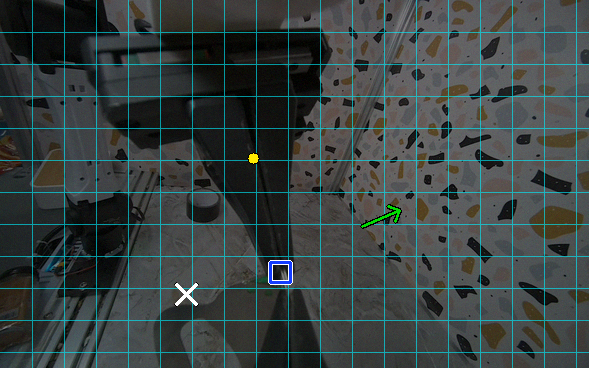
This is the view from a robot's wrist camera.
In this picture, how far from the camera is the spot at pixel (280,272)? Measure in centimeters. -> Looks like 9.4 centimeters.
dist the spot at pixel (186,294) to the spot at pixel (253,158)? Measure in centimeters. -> Around 44.5 centimeters, point to point.
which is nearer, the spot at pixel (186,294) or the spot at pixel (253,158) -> That's the spot at pixel (253,158).
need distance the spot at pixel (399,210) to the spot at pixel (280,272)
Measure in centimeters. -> About 70.4 centimeters, straight-line.
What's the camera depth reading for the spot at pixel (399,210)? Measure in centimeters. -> Somewhere near 69.0 centimeters.
